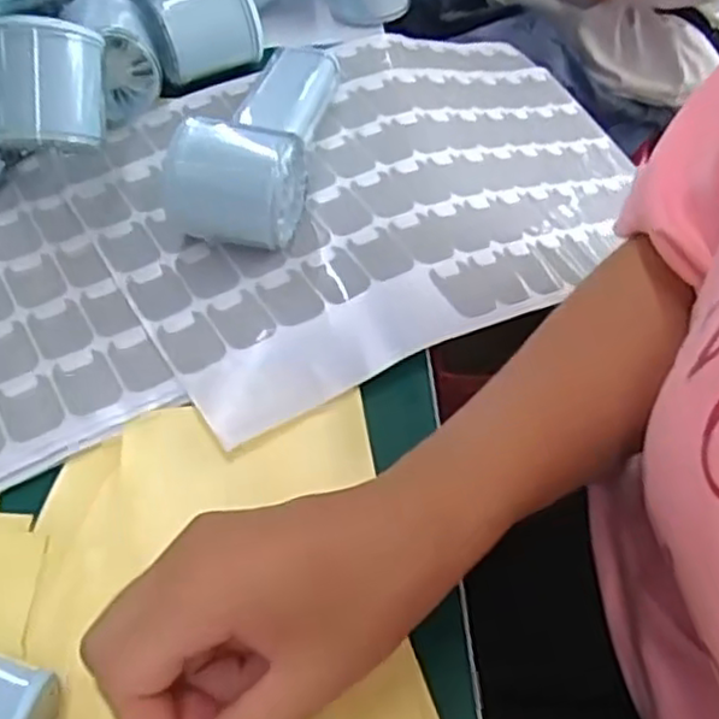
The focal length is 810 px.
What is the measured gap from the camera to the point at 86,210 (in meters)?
0.425

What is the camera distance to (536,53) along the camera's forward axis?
764 millimetres

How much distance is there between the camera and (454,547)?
0.263 m

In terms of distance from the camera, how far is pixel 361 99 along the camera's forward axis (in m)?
0.489

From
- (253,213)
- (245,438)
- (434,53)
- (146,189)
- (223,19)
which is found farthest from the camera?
(434,53)

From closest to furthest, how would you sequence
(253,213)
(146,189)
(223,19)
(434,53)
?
(253,213) → (146,189) → (223,19) → (434,53)

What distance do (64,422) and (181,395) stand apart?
0.051m

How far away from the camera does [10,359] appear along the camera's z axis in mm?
366

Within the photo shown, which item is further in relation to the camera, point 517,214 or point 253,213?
point 517,214

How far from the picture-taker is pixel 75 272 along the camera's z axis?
0.399 meters

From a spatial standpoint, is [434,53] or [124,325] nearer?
[124,325]

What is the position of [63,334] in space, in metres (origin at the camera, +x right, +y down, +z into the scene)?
(-0.140, -0.012, 0.375)

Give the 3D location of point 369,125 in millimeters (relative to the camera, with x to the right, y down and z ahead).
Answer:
(5, -137, 472)

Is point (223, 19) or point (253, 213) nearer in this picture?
point (253, 213)

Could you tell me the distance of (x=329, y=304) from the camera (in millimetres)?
388

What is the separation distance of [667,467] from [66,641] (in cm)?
22.2

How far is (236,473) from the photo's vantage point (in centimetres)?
34.0

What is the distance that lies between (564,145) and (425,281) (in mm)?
200

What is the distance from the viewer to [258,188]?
373 millimetres

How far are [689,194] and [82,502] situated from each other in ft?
0.895

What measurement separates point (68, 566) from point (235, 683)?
9.1 centimetres

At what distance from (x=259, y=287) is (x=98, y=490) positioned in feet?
0.408

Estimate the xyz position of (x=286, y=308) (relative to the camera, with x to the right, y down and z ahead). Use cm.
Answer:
(-3.6, -2.4, 38.6)
